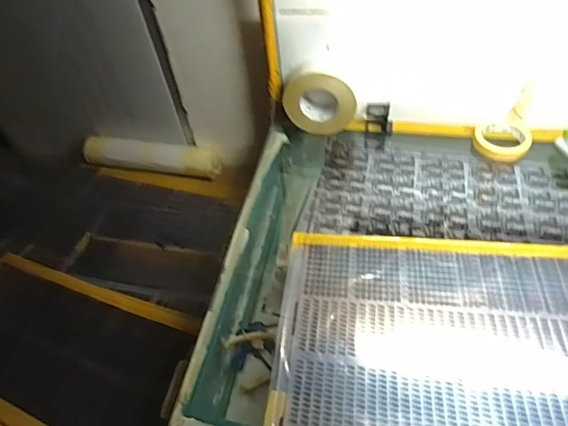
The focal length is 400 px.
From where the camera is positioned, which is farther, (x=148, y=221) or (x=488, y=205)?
(x=148, y=221)

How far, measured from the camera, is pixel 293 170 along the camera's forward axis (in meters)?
1.044

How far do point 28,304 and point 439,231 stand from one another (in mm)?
878

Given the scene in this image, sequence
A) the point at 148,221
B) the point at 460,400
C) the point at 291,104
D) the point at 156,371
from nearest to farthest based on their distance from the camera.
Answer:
1. the point at 460,400
2. the point at 291,104
3. the point at 156,371
4. the point at 148,221

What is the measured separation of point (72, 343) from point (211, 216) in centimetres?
44.2

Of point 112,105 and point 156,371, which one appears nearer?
point 156,371

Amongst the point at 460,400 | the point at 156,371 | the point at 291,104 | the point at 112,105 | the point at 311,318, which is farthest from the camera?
the point at 112,105

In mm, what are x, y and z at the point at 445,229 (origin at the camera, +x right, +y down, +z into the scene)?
(271, 27, 675)

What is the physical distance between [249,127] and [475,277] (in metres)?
0.655

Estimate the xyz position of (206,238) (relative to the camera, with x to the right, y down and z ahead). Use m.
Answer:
(-0.205, 0.067, 1.068)

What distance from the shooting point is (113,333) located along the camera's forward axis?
0.929 metres

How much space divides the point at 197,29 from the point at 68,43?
1.271 feet

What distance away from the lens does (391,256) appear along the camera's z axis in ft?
2.119

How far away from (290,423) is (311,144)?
59.7 cm

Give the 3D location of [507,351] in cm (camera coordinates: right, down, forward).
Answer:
(29.8, 18.4, 53.7)

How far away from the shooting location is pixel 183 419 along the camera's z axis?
1.722 ft

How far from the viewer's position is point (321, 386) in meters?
0.526

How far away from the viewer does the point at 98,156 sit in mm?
1165

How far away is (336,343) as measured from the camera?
0.561m

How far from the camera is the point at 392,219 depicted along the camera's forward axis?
698 millimetres

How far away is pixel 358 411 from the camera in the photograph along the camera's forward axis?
50.1 centimetres

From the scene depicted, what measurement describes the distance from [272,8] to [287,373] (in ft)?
1.989

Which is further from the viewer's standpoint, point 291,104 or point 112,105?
point 112,105
